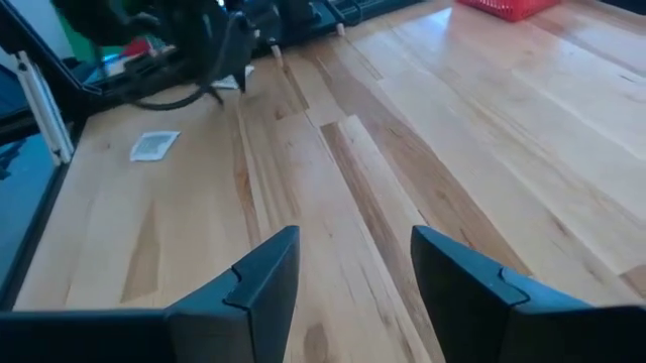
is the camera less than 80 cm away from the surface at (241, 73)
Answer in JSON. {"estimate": true}
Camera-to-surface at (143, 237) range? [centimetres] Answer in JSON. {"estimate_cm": 30.9}
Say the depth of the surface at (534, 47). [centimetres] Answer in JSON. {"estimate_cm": 38.6}
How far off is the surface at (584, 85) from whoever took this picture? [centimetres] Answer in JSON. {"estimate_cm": 32.8}
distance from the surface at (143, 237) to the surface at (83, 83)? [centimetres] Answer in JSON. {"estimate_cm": 33.1}
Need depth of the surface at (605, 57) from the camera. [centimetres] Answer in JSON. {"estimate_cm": 34.9}
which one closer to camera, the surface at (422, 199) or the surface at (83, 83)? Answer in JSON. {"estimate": "surface at (422, 199)"}
